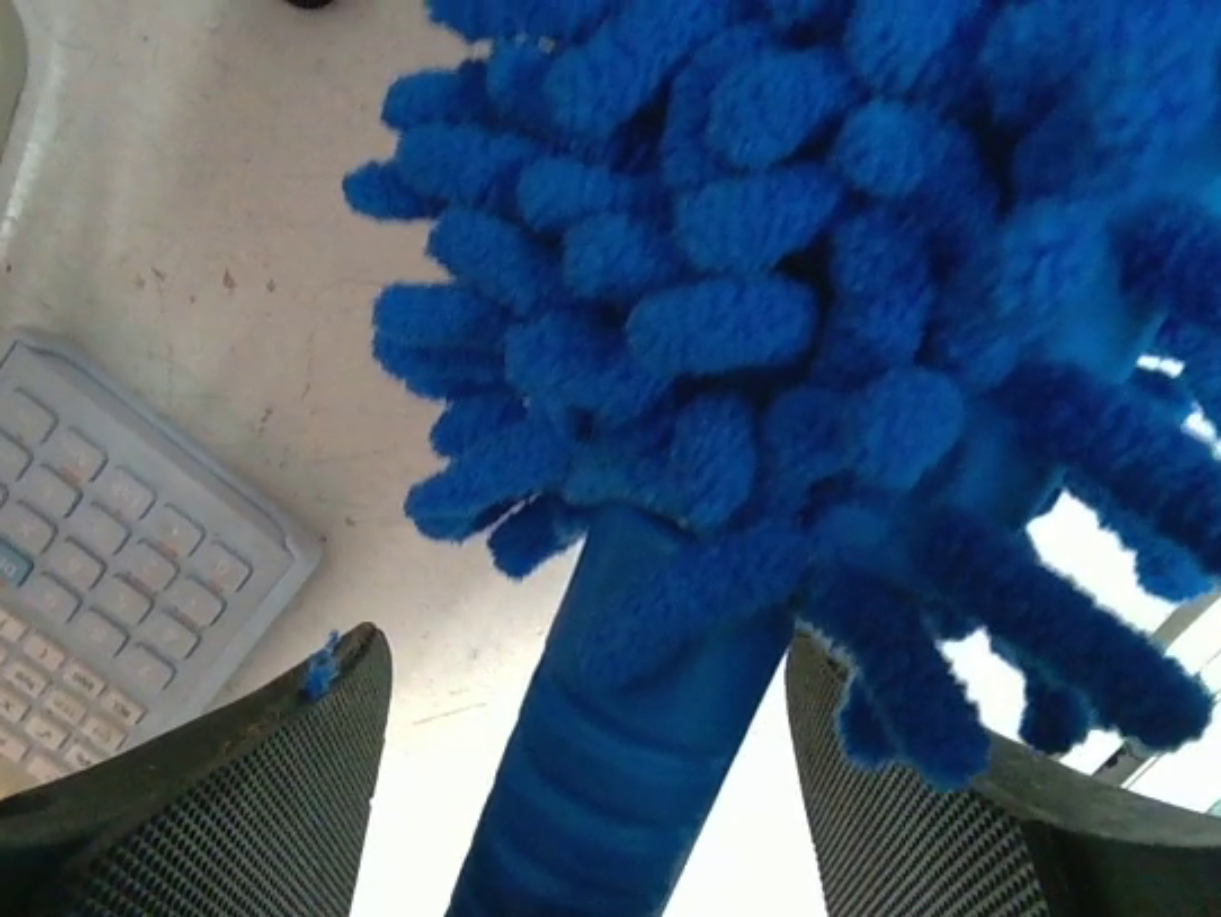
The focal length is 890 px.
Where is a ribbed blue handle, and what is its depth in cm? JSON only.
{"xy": [611, 771], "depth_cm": 8.7}
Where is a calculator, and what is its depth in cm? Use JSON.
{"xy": [82, 575], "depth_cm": 19.5}
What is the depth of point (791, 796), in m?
0.223
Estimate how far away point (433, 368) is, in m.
0.095
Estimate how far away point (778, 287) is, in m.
0.067
